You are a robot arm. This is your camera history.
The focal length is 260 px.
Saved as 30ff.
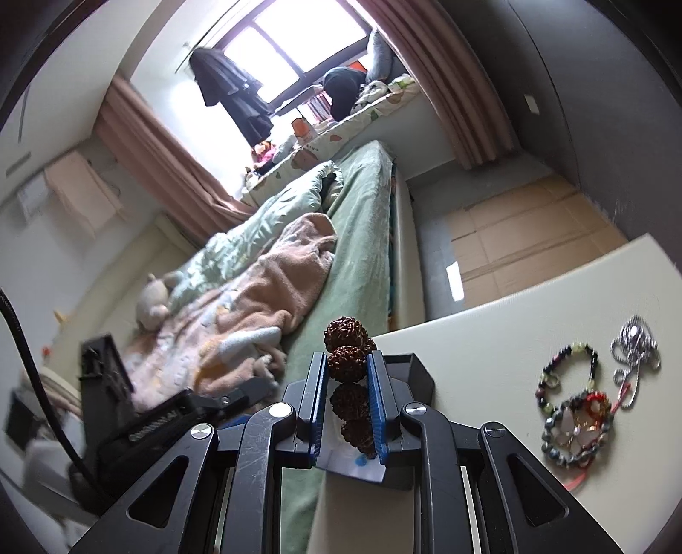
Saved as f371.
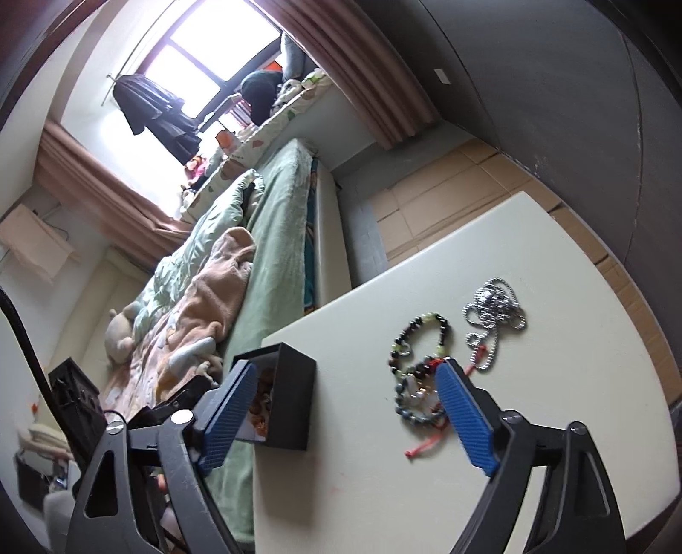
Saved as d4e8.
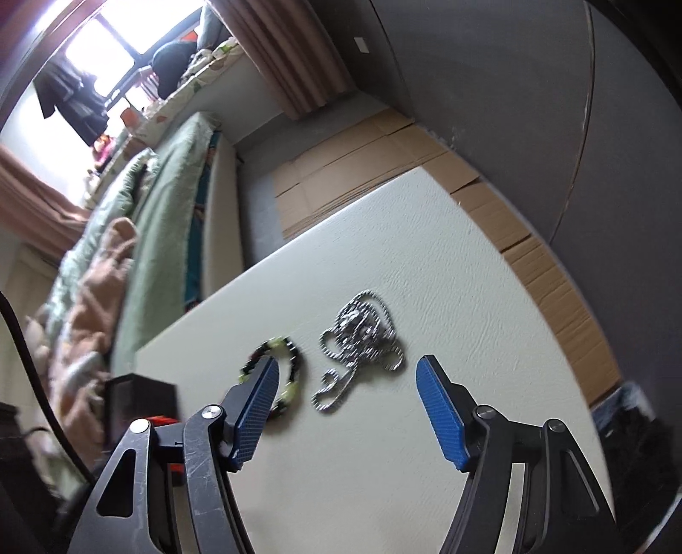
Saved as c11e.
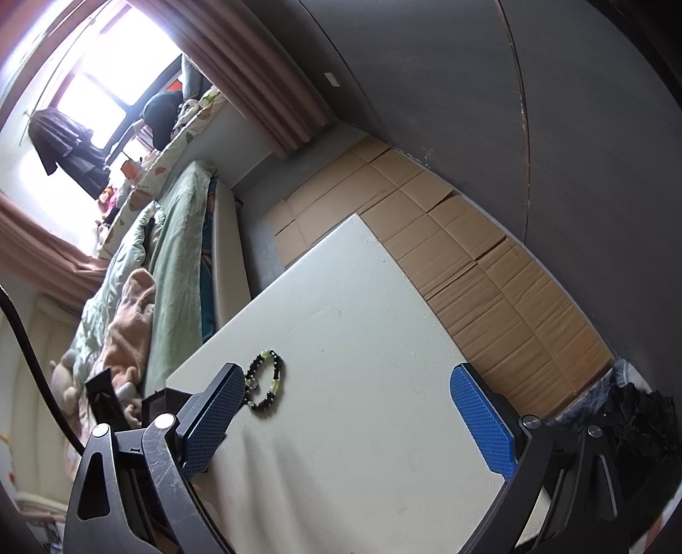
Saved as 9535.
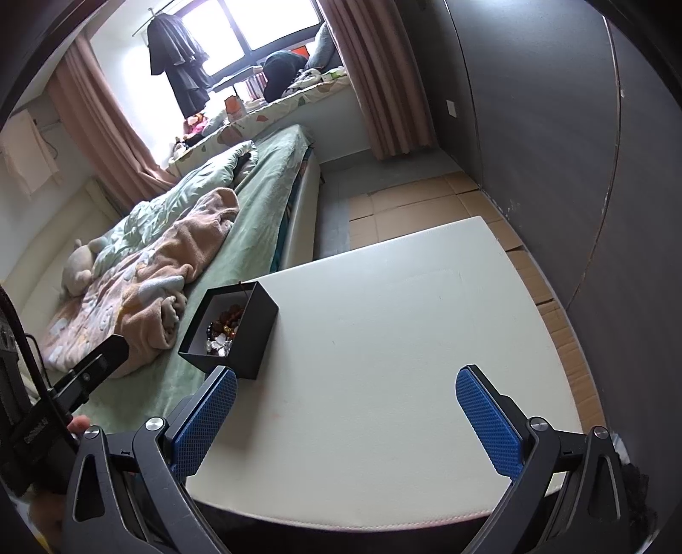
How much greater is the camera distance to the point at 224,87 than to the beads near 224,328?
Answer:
About 92.0cm.
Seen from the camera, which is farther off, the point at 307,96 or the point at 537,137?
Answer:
The point at 307,96.
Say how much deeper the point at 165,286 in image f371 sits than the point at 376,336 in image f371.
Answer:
About 74.2cm.
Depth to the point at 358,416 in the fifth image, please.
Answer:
About 23.7cm.
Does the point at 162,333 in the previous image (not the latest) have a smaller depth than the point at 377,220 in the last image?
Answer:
Yes.
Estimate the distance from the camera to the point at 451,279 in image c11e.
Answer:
About 66.7cm.
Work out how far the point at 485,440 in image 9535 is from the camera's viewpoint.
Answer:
About 7.4cm.
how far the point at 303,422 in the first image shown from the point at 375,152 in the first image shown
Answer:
About 129.1cm.
